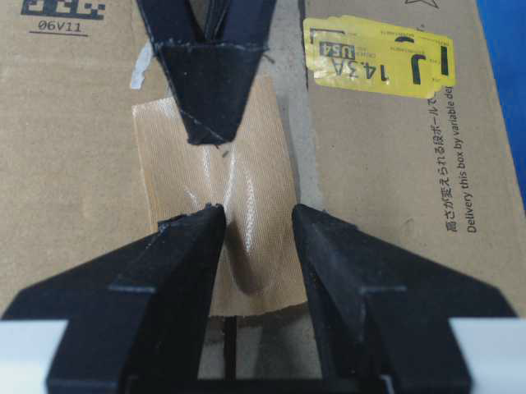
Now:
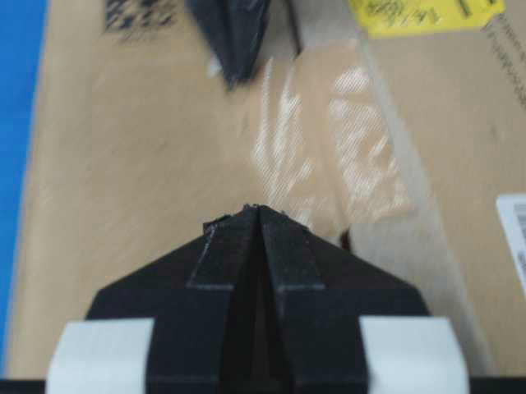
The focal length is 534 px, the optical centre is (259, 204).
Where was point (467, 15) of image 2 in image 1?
[416, 81]
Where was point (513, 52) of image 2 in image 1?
[449, 137]
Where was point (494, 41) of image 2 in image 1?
[434, 119]
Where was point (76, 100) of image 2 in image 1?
out of view
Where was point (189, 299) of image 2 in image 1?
on the gripper
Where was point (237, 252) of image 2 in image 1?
on the gripper
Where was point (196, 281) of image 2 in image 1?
on the gripper
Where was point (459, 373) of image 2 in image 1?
on the gripper
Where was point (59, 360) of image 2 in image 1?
on the gripper
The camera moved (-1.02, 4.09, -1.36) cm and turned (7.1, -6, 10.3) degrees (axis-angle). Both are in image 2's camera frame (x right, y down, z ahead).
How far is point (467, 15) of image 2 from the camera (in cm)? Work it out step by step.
Same point in image 1: (416, 81)
Lens distortion: small
Without the rotation = (416, 81) rotated by (-7.1, 6, -10.3) degrees = (455, 115)
Disparity in y = 115 - 15 = 100 px
Pixels from centre = 115 - 204 = -89 px
Depth = (focal length * move down - pixels from centre * move ahead) / disparity = (534 * 4.09 - (-89) * (-1.36)) / 100 = (2184.06 - 121.04) / 100 = 2063.02 / 100 = 20.6 cm
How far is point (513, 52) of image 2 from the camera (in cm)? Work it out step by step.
Same point in image 1: (449, 137)
Lens distortion: small
Without the rotation = (449, 137) rotated by (-7.1, 6, -10.3) degrees = (502, 163)
Disparity in y = 163 - 52 = 111 px
Pixels from centre = 163 - 204 = -41 px
Depth = (focal length * move down - pixels from centre * move ahead) / disparity = (534 * 4.09 - (-41) * (-1.36)) / 111 = (2184.06 - 55.76) / 111 = 2128.3 / 111 = 19.2 cm
